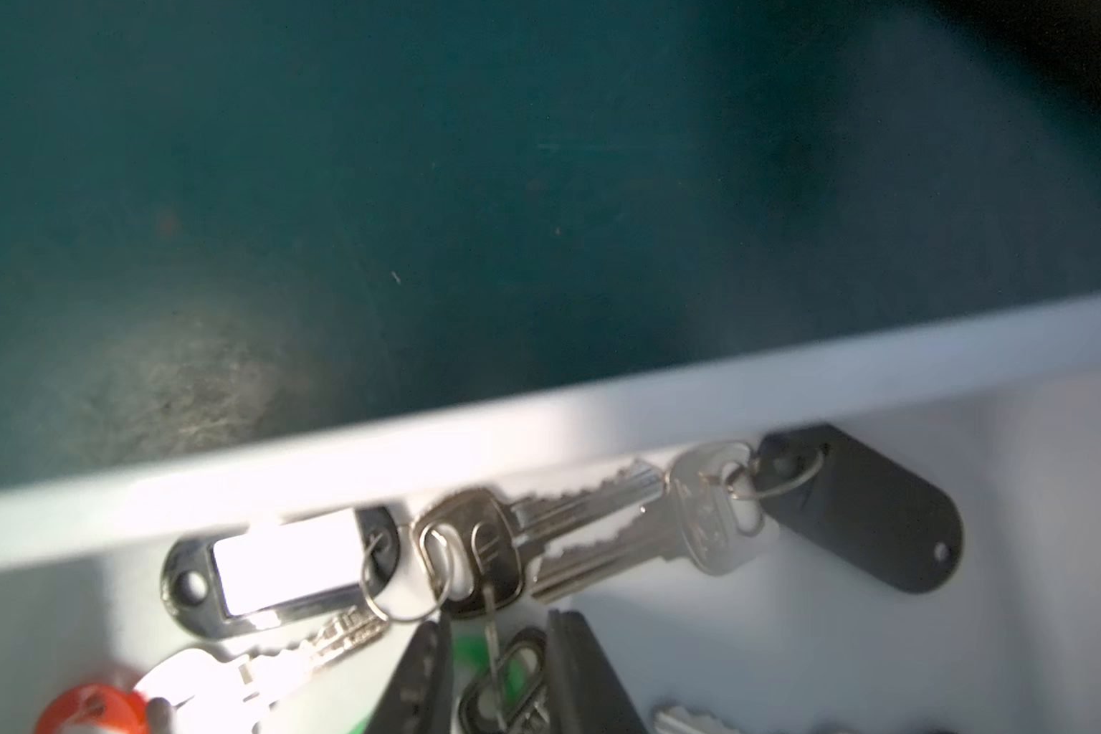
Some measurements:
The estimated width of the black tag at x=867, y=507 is 0.023 m.
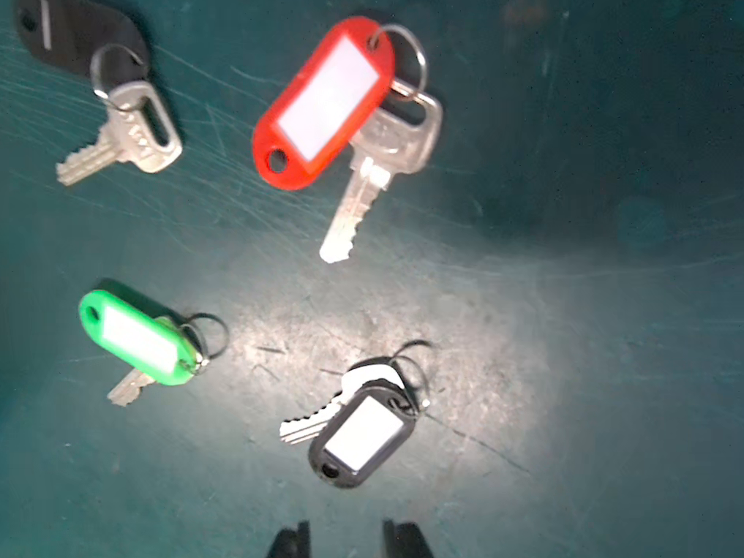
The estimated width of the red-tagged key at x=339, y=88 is 0.021 m.
